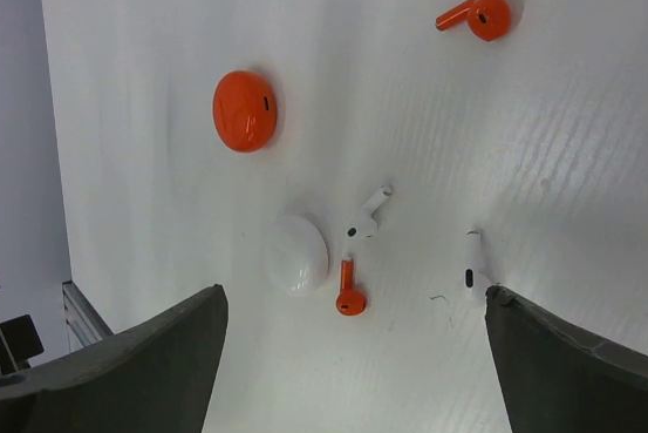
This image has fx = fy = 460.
- From the camera's view, which side of the orange disc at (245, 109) should you push, left or right, to slide it toward the orange earbud at (486, 13)?
- Left
- From the camera's view, which side of the white earbud at (365, 227) should I push, right or left, to slide it toward the orange earbud at (486, 13)?
- Left
- With +z pointing forward from the camera, does the orange disc have the lesser z coordinate compared with the orange earbud at (486, 13)?
- No
- Suppose the white earbud at (365, 227) stays put and the orange disc is blown away from it. Would the orange disc drift to the right in the photo?
- No
- To make the orange disc as far from the camera as the orange earbud at (486, 13), which way would the orange disc need to move, toward the camera or away from the camera?
- Toward the camera
